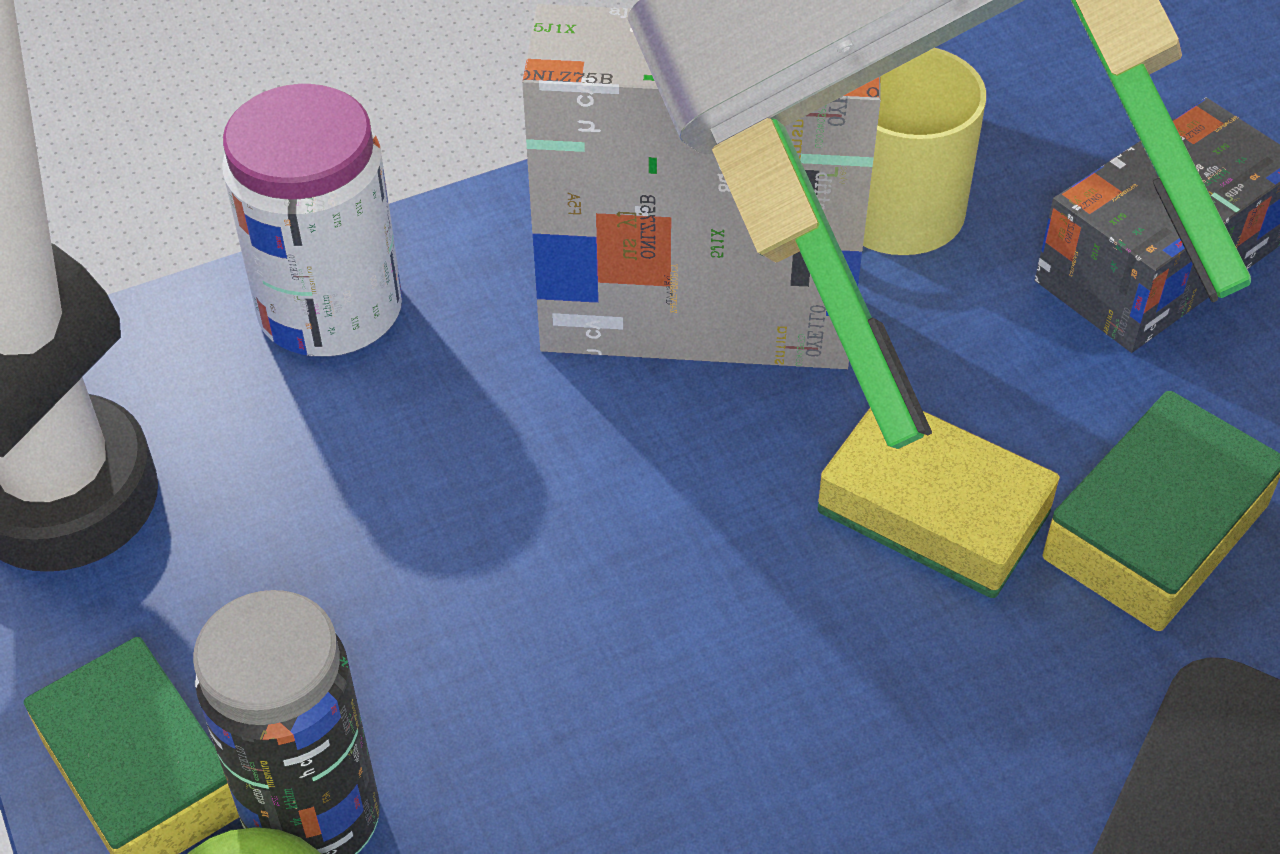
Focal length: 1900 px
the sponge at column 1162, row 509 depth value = 91.8 centimetres
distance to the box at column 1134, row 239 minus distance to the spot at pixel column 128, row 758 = 16.3 centimetres
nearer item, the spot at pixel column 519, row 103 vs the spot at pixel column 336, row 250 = the spot at pixel column 336, row 250
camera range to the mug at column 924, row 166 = 103.0 centimetres
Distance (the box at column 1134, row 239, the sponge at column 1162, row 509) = 15.9 centimetres
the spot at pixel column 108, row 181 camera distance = 212.3 centimetres
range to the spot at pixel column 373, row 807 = 83.8 centimetres
